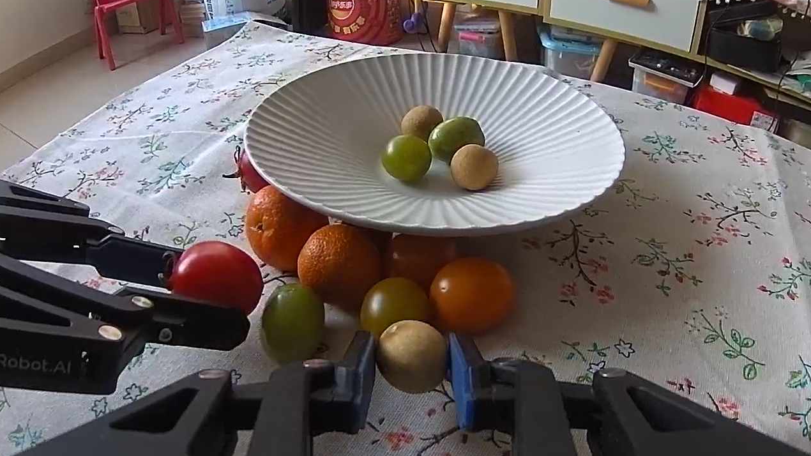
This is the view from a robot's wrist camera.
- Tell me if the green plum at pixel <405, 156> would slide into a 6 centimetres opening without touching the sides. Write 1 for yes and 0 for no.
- 1
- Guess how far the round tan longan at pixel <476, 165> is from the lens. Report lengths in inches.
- 9.8 inches
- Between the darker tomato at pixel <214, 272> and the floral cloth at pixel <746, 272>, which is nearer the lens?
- the darker tomato
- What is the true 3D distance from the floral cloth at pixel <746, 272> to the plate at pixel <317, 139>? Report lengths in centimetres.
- 25.6 centimetres
